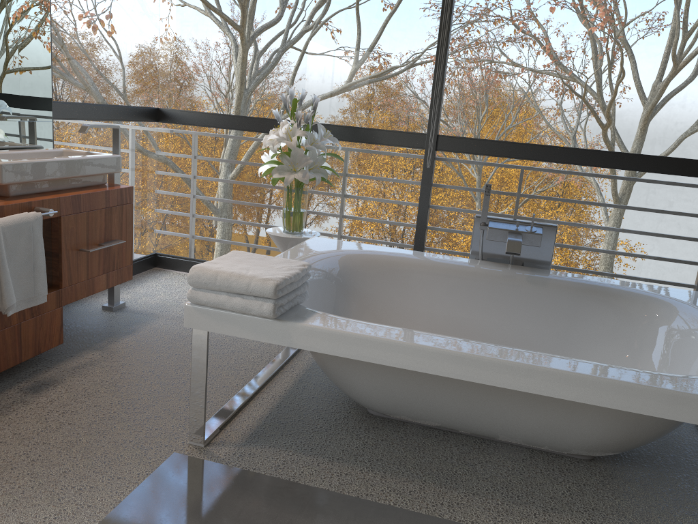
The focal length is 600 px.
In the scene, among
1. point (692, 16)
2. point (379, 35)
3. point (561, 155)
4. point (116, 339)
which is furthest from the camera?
point (379, 35)

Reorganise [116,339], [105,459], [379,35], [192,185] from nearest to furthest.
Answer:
1. [105,459]
2. [116,339]
3. [192,185]
4. [379,35]

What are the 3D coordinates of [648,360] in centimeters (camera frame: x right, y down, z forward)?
(125, 44, 253)

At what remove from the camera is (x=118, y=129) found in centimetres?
313

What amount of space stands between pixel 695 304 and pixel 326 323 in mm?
1651

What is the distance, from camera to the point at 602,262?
1549 cm

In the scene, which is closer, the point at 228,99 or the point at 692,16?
the point at 692,16

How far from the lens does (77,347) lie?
277 centimetres

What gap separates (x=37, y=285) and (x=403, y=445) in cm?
152

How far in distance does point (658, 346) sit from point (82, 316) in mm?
2764

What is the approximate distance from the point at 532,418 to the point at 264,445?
925 millimetres

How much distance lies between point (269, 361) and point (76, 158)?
125cm

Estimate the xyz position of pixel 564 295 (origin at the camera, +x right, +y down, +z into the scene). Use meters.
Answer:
(0.98, 0.18, 2.75)

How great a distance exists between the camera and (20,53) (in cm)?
279

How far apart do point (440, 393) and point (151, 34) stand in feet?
17.5

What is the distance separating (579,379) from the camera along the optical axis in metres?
1.68

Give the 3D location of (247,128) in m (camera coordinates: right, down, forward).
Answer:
(-0.65, -0.81, 3.83)

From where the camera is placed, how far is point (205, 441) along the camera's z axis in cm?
207

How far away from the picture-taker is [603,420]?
195 centimetres

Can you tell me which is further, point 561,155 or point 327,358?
point 561,155

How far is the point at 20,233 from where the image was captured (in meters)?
2.22

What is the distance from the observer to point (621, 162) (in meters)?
3.30

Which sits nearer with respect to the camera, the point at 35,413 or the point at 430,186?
the point at 35,413
